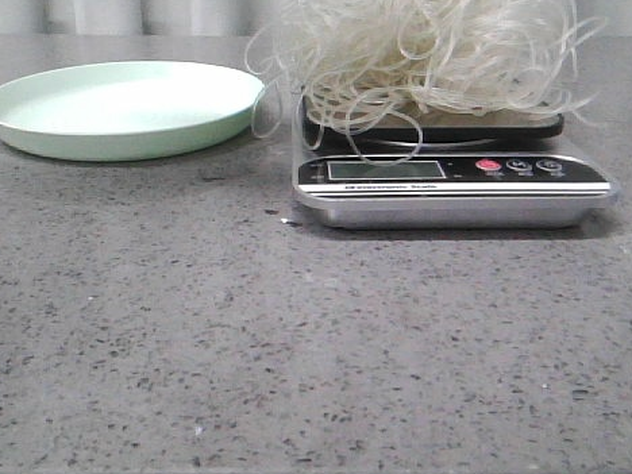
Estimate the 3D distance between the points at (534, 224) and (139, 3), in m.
0.617
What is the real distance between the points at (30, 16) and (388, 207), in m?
0.650
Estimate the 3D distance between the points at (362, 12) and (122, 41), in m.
0.492
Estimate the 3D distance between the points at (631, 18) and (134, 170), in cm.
69.5
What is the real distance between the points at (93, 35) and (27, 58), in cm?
9.3
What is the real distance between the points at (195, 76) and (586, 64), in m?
0.547
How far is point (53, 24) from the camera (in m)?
0.824
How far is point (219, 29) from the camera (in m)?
0.763
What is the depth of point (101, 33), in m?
0.766
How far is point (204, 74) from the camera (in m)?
0.523
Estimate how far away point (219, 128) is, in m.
0.398
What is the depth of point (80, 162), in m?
0.377
